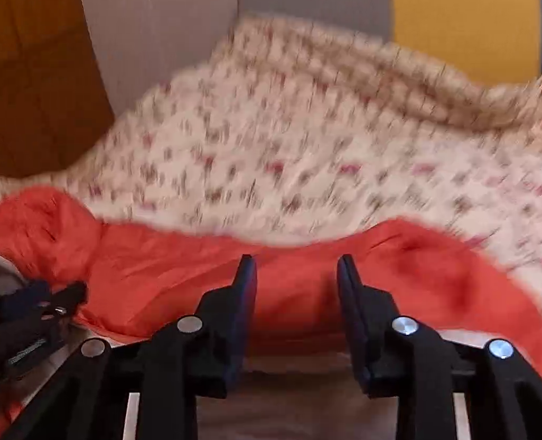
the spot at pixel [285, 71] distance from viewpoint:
0.689 m.
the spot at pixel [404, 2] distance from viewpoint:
0.548 m.
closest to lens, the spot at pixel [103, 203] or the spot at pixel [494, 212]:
The spot at pixel [494, 212].
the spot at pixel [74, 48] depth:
1.139 m.
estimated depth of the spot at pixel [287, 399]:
0.144 m.
